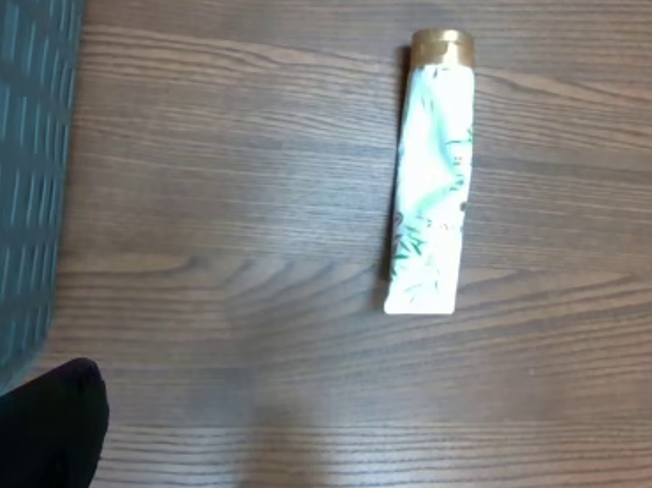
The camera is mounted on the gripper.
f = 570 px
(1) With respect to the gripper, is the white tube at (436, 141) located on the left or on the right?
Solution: right
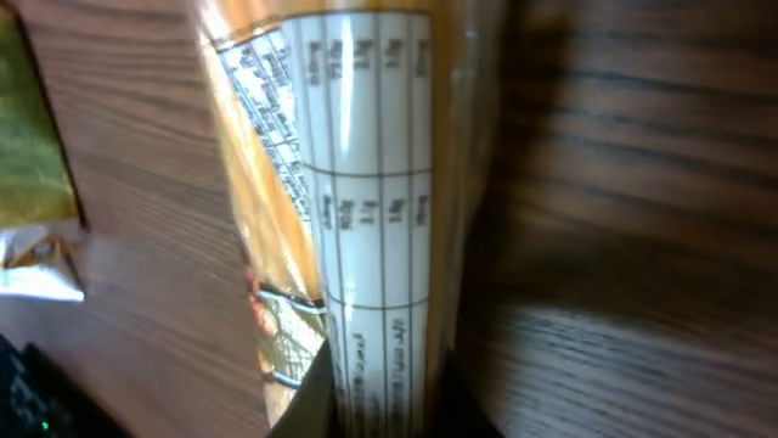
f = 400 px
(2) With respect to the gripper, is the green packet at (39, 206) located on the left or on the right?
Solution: left
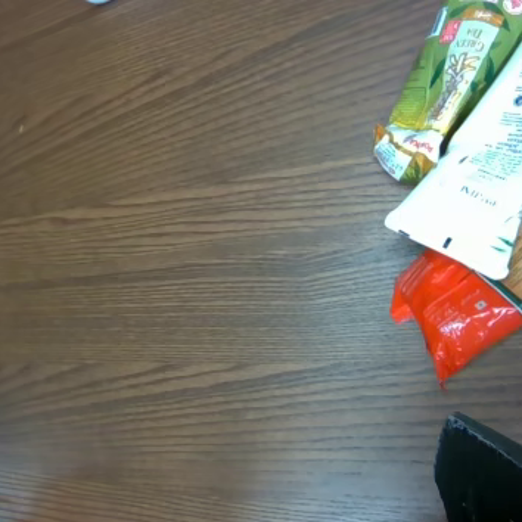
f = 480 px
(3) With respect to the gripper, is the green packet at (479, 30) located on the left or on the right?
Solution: right
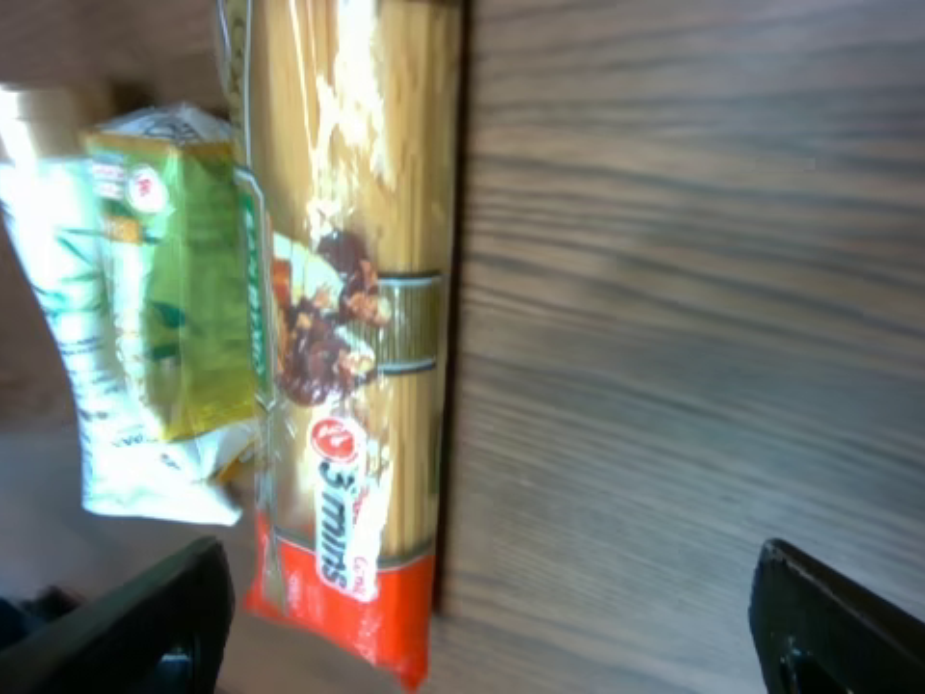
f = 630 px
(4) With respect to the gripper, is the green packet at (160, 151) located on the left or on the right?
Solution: left
